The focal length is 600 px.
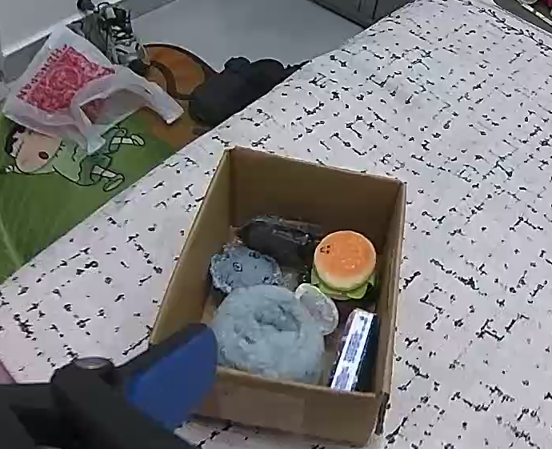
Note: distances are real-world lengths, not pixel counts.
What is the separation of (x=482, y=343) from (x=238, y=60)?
1081mm

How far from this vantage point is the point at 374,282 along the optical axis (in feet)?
1.540

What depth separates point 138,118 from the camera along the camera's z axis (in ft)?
4.286

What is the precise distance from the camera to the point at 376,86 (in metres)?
0.708

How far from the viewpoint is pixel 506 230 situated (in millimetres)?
564

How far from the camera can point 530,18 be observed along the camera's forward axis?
93.3 cm

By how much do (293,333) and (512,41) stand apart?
62.9 cm

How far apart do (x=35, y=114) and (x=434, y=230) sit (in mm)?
979

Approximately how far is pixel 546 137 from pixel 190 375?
2.159 ft

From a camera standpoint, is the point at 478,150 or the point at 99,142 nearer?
the point at 478,150

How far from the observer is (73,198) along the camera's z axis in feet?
3.804

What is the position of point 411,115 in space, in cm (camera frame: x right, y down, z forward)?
(15.7, -12.8, 67.7)

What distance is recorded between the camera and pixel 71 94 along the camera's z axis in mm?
1224

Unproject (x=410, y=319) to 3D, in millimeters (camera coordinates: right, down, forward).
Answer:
(115, 84, 505)

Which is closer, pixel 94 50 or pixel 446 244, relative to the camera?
pixel 446 244

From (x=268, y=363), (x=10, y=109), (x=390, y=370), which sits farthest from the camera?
(x=10, y=109)

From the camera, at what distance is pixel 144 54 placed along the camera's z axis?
56.42 inches

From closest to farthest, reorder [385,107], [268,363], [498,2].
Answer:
1. [268,363]
2. [385,107]
3. [498,2]

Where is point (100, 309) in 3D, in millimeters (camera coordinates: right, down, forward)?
(-149, 71, 482)

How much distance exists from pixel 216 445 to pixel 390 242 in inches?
8.31

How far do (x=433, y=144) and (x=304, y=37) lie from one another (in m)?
1.088

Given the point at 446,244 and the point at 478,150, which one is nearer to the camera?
the point at 446,244

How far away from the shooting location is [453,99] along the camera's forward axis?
0.706 meters
